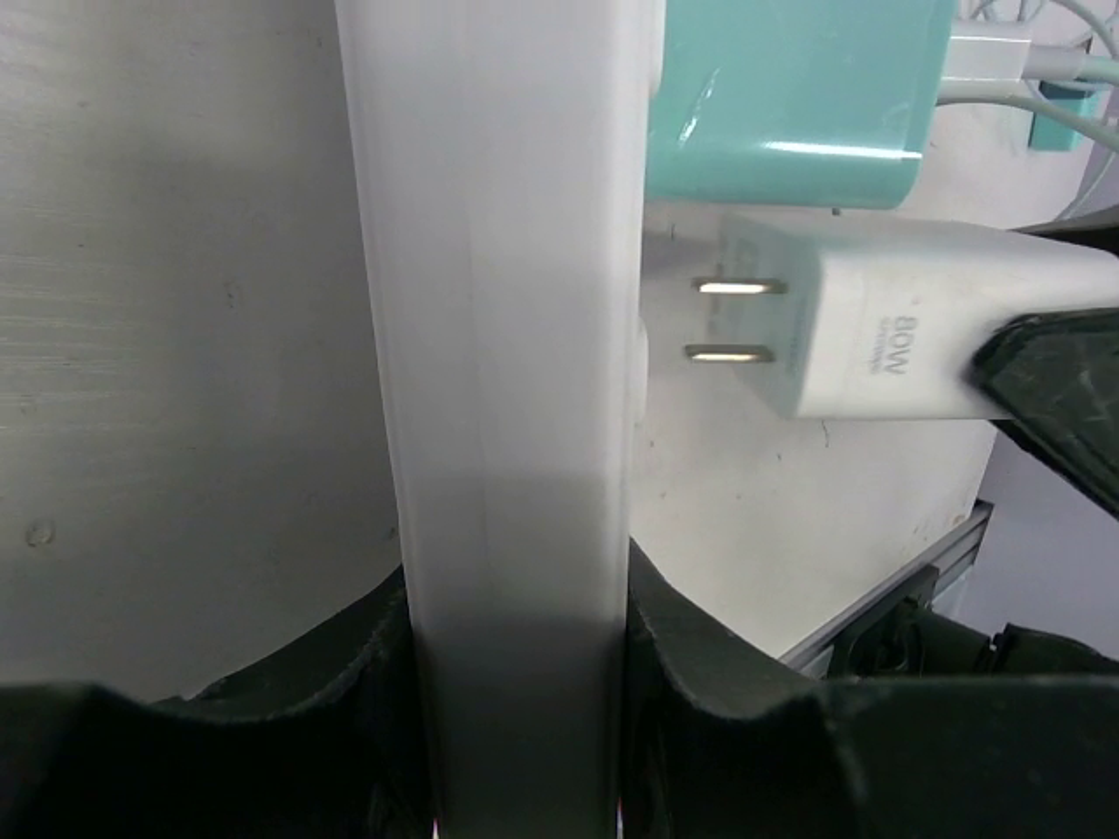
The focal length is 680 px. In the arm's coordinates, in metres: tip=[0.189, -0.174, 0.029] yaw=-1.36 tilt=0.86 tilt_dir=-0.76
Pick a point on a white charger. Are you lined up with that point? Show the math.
White charger: pixel (848, 315)
Going straight down, the gripper lands at: (462, 495)
Error right in the image ≈ 0.021 m
Error up in the image ≈ 0.056 m
Image right, in the arm's axes = (cos(yaw), sin(yaw)) = (cos(-1.36), sin(-1.36)) = (0.209, -0.978)
Image up, in the arm's axes = (-sin(yaw), cos(yaw)) = (0.978, 0.209)
Move = error right × image right + error up × image up = 0.021 × (0.209, -0.978) + 0.056 × (0.978, 0.209) = (0.059, -0.009) m
Goal = tip + move = (0.189, -0.174) + (0.059, -0.009) = (0.248, -0.183) m
Distance to move = √(0.059² + (-0.009)²) = 0.060 m
Lined up (within 0.02 m)? 0.060 ≥ 0.02, so no
